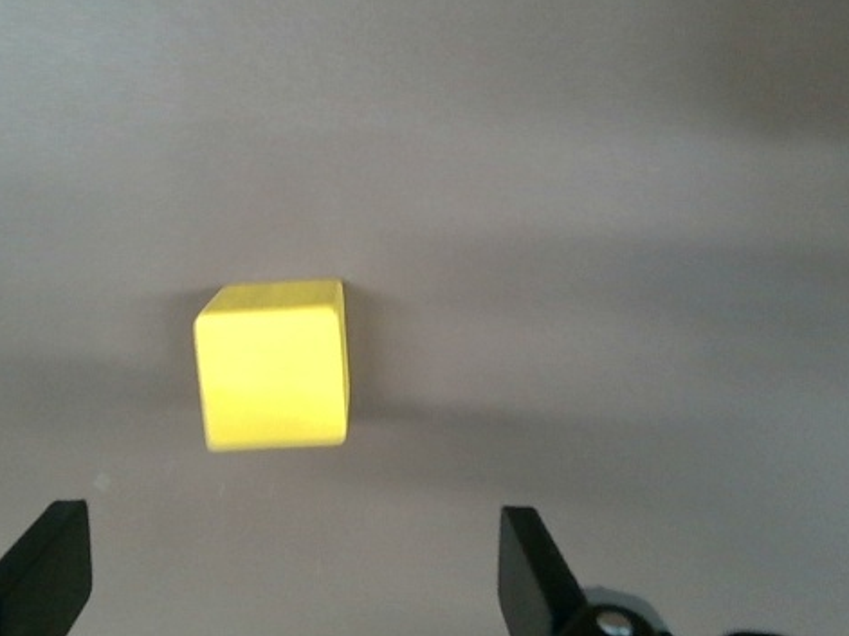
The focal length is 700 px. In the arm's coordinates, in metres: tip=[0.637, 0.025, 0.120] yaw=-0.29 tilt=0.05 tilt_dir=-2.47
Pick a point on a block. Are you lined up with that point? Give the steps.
Block: pixel (274, 364)
Where the gripper would land: (319, 407)
Gap right in the picture ≈ -0.015 m
Gap up in the picture ≈ 0.015 m
Picture right, in the arm's axes = (cos(yaw), sin(yaw)) = (cos(-0.29), sin(-0.29)) = (0.958, -0.286)
Picture up, in the arm's axes = (-sin(yaw), cos(yaw)) = (0.286, 0.958)
Move = gap right * picture right + gap up * picture up = -0.015 * (0.958, -0.286) + 0.015 * (0.286, 0.958) = (-0.010, 0.019) m
New position = tip + move = (0.637, 0.025) + (-0.010, 0.019) = (0.627, 0.044) m
Length of the move = sqrt((-0.010)^2 + 0.019^2) = 0.021 m
Lined up (within 0.02 m)? 0.021 >= 0.02, so no
